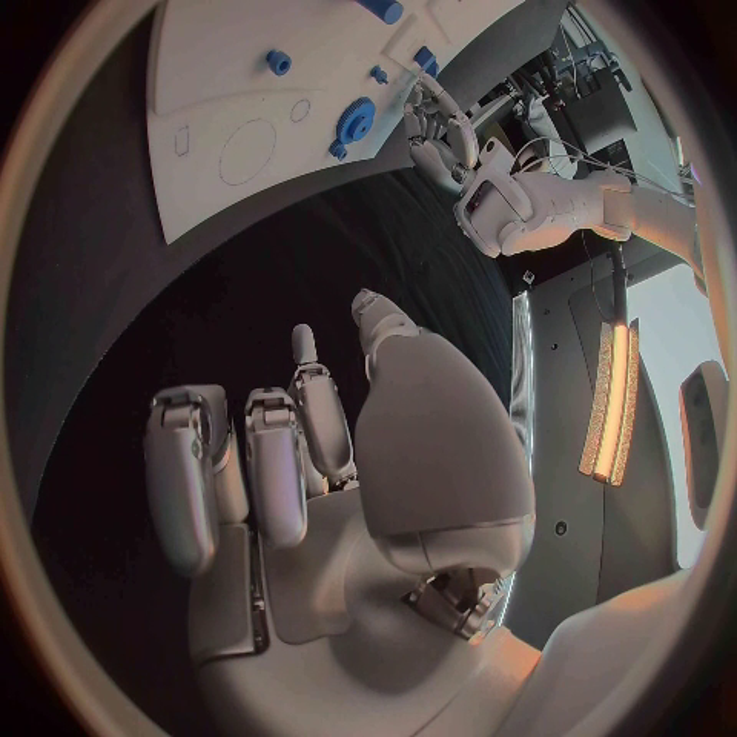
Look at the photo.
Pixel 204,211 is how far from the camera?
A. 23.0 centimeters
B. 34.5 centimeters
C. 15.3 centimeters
C.
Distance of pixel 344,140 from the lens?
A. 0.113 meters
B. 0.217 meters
B.
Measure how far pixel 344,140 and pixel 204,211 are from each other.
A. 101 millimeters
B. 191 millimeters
B.
